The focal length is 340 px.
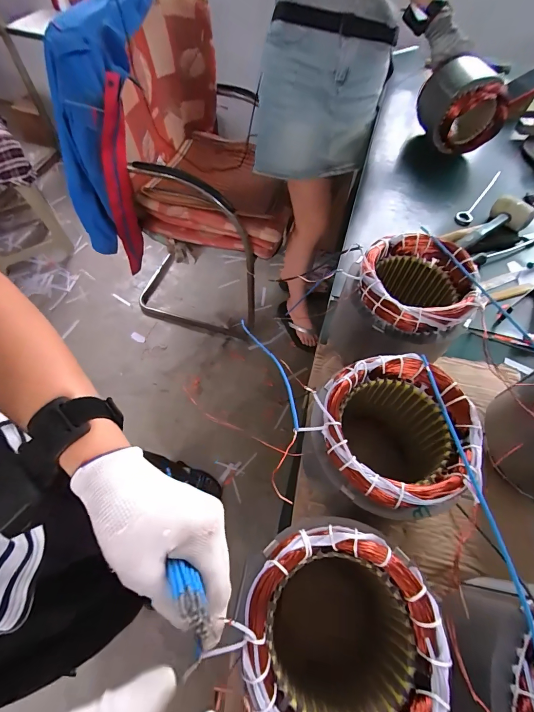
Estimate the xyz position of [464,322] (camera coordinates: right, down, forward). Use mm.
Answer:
(228, -39, 392)

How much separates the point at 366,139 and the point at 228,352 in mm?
892

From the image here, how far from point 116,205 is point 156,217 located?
0.12 m

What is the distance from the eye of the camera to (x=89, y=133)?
86.4 centimetres

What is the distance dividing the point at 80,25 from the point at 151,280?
953 millimetres

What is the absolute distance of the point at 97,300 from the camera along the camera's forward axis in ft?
5.11

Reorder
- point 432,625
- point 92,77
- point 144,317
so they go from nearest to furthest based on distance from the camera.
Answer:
point 432,625 → point 92,77 → point 144,317

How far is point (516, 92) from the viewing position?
3.416 feet

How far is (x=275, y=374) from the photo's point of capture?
1.38 meters

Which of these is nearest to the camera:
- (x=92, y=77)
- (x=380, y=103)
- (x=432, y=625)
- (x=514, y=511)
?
(x=432, y=625)

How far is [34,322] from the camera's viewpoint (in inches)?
10.71

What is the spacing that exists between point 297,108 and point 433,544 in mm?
1028

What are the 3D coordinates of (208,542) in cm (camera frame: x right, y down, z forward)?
(-3.6, 11.6, 21.1)

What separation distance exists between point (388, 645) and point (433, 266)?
435 millimetres

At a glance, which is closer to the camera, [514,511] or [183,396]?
[514,511]

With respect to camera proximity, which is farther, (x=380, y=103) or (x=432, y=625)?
(x=380, y=103)

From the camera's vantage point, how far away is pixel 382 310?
39.0cm

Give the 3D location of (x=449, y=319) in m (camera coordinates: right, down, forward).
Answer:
(0.198, -0.040, 0.368)

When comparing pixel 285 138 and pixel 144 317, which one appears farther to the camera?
pixel 144 317

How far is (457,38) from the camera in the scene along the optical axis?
31.92 inches

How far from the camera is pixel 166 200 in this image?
3.429 feet

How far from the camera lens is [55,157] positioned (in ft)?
7.10

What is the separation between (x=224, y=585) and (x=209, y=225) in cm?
101.3
